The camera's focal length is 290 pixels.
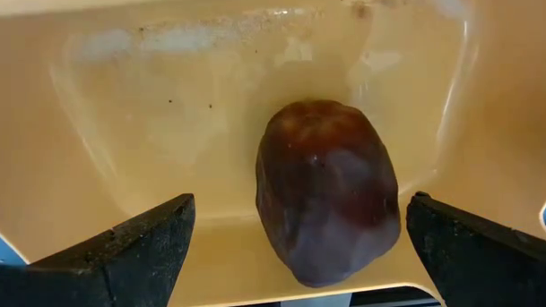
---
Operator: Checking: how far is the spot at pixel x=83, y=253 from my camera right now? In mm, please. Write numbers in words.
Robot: sixty-one millimetres
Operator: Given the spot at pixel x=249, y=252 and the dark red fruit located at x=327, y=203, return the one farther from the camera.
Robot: the spot at pixel x=249, y=252
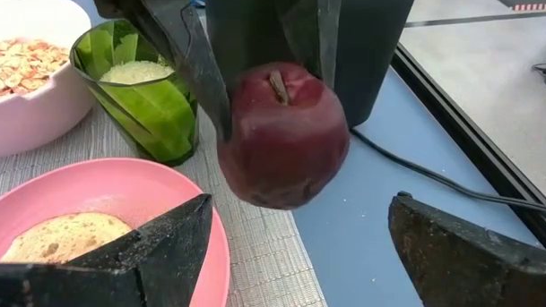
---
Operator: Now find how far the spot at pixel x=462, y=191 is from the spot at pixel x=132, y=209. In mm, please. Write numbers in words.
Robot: three hundred thirteen millimetres
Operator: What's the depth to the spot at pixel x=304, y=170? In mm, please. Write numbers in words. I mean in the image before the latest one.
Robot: ninety-seven millimetres
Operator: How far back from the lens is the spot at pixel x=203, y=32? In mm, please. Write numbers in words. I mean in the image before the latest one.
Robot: one hundred ten millimetres
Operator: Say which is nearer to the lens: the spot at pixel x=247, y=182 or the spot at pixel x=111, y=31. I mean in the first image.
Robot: the spot at pixel x=111, y=31
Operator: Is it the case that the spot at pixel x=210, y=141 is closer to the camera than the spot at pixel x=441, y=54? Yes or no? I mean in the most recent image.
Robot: yes
